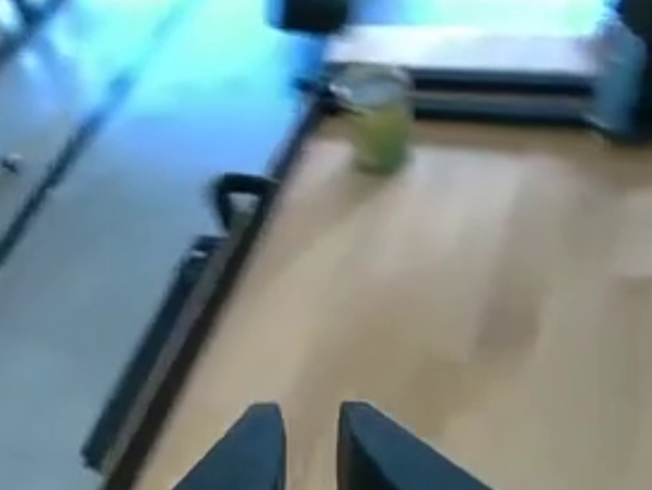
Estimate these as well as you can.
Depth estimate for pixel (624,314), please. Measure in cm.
69.5 centimetres

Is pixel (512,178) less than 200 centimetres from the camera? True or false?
True

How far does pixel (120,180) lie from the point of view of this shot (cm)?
234.9 centimetres

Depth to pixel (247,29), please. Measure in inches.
112.0 inches

